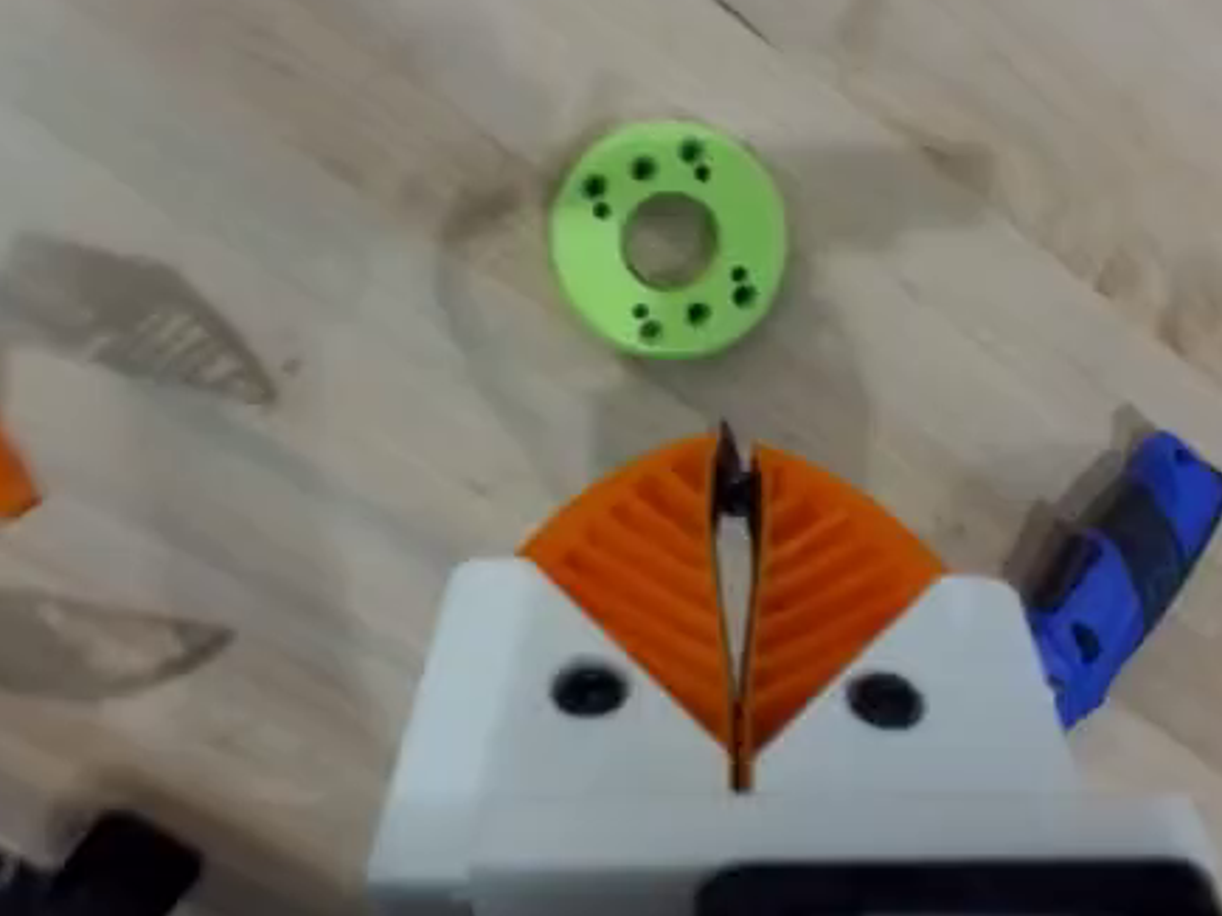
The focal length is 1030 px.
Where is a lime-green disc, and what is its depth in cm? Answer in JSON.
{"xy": [669, 237], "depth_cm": 40.9}
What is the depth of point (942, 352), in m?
0.437
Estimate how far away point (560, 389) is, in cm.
42.0
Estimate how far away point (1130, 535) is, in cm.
42.4
